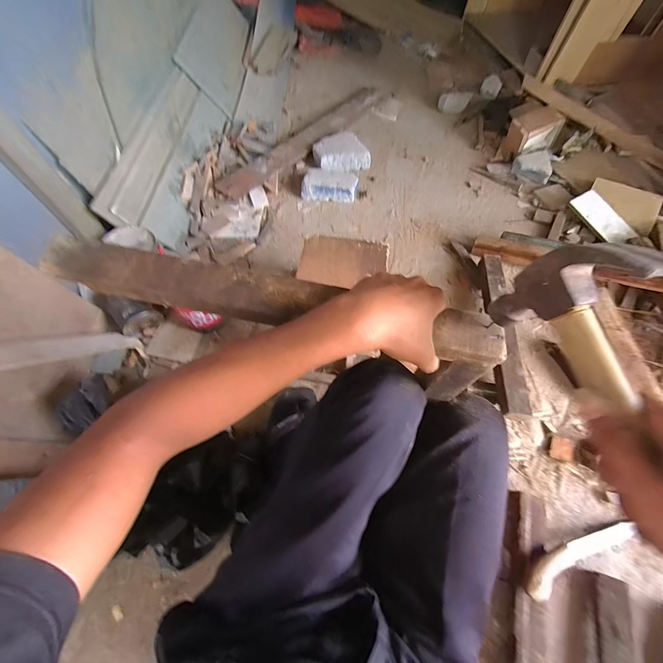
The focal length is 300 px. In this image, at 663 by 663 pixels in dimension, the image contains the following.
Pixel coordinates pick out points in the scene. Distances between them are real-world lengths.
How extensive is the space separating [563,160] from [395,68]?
41.91 inches

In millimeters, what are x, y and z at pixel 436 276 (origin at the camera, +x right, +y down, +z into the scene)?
(352, -183, 1012)

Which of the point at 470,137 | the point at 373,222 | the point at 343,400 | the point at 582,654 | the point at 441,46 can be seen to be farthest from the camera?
the point at 441,46

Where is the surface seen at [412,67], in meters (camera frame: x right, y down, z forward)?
(0.448, -1.467, 1.681)

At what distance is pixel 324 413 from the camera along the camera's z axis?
0.446 meters

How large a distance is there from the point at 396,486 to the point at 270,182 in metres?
1.193

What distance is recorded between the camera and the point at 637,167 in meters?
1.242

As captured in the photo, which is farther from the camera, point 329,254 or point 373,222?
point 373,222

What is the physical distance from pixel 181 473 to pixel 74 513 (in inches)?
18.92

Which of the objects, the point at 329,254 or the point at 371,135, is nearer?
the point at 329,254

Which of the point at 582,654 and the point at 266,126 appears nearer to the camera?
the point at 582,654

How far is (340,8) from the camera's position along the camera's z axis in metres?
2.018

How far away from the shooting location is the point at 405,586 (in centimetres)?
37.4

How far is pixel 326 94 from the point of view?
5.166 ft

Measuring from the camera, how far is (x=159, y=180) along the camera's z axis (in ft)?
3.462

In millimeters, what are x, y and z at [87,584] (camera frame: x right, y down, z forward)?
(-172, 178, 213)

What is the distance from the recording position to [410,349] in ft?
0.924

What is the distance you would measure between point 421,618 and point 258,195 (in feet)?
4.170

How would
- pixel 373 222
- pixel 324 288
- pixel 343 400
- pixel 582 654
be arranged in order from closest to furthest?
pixel 324 288 < pixel 343 400 < pixel 582 654 < pixel 373 222

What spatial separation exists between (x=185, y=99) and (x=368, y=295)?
5.023ft

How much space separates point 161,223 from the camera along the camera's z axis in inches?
40.78

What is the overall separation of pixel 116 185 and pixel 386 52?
1.777 meters

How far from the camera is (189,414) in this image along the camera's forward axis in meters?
0.262
